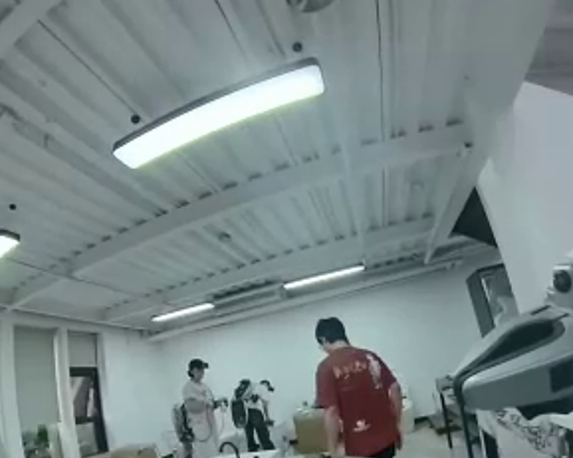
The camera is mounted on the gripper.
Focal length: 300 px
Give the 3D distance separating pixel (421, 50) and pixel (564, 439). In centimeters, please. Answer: Looks like 242.6 centimeters.
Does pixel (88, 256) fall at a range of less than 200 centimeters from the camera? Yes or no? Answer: no
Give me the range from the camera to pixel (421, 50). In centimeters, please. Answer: I'd say 169.9 centimeters.
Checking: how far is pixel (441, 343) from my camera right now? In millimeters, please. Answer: About 4233 millimeters.
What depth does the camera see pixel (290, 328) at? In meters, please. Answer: Estimated at 4.823 meters.
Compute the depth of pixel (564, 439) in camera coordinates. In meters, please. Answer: Roughly 0.941 meters from the viewpoint.
